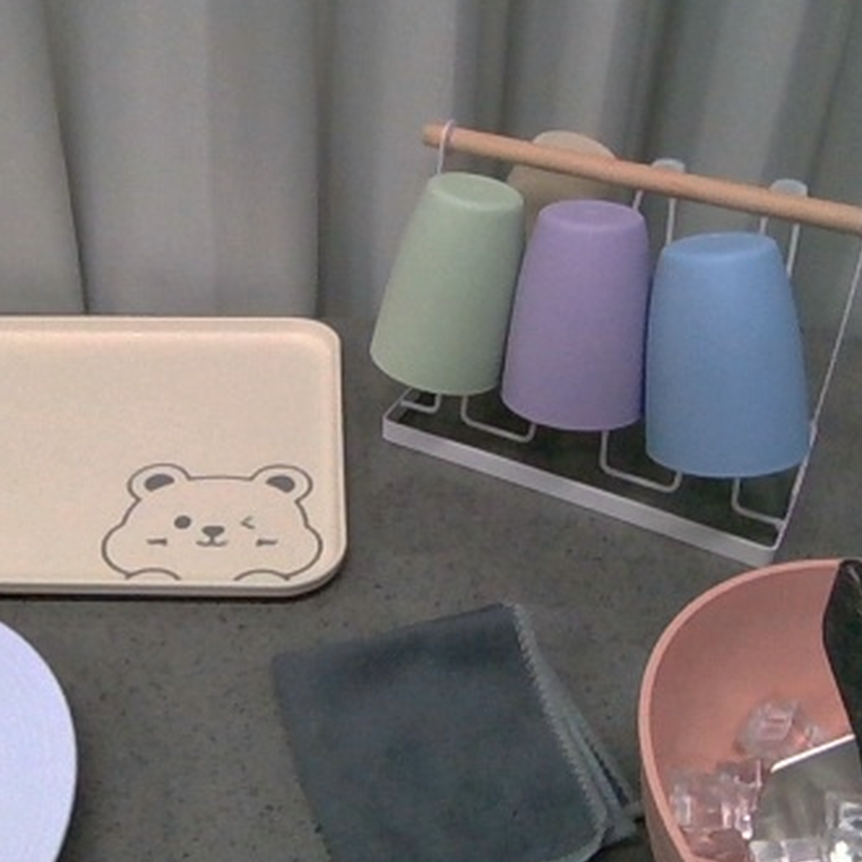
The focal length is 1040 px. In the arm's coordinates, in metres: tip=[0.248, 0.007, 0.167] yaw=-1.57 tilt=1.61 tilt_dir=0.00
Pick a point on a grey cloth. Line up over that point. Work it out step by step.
Grey cloth: at (459, 756)
Spot straight below the gripper: below the image
Offset right in the image ≈ 0.054 m
Offset up in the image ≈ 0.223 m
Image right, in the arm's axes = (cos(yaw), sin(yaw)) = (cos(-1.57), sin(-1.57)) = (0.001, -1.000)
Image up, in the arm's axes = (-sin(yaw), cos(yaw)) = (1.000, 0.001)
Move = offset right × image right + offset up × image up = 0.054 × (0.001, -1.000) + 0.223 × (1.000, 0.001) = (0.223, -0.054) m
Target = tip + move = (0.248, 0.007) + (0.223, -0.054) = (0.471, -0.047) m
Distance to move = √(0.223² + (-0.054)²) = 0.229 m
Lined up before the move (within 0.02 m)? 0.229 ≥ 0.02, so no
